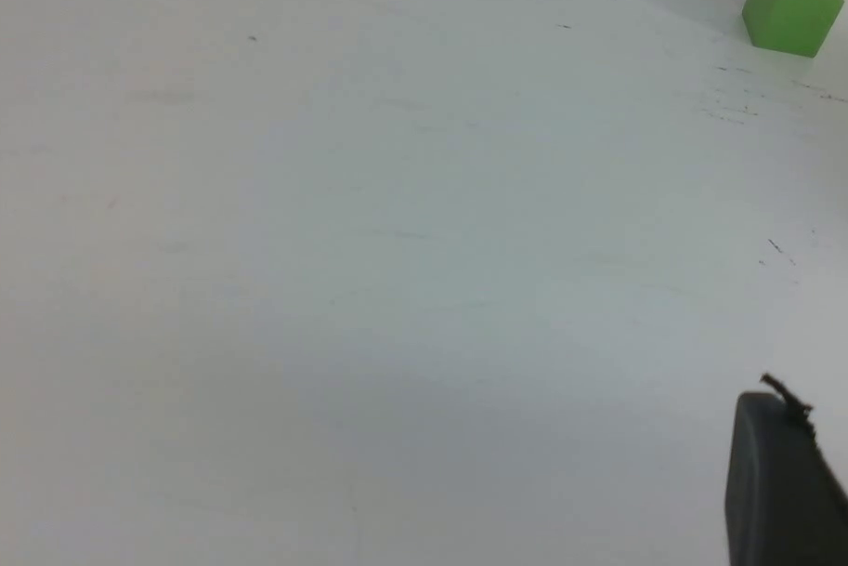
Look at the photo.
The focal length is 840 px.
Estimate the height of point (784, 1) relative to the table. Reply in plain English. Its height is 3.0cm.
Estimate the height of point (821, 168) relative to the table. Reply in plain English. It's 0.0cm up.
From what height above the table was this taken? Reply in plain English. The camera is at 19.2cm.
